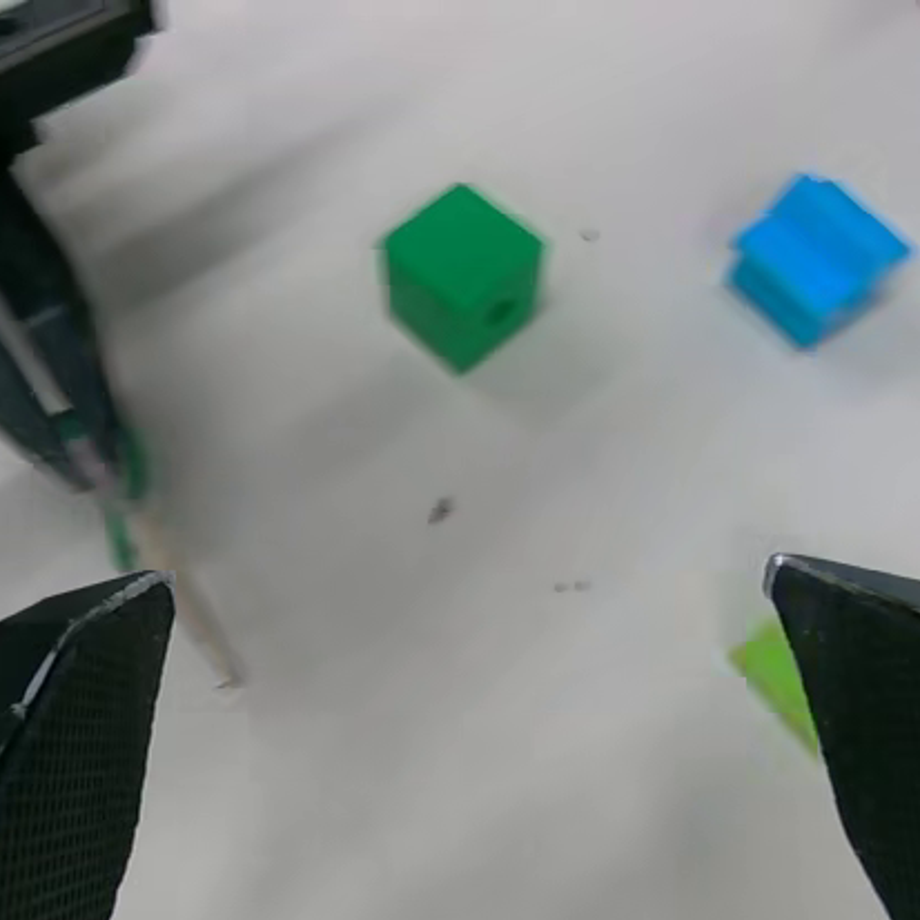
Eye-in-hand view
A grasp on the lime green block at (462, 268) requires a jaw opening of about 38 mm.
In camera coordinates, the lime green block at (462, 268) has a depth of 208 mm.
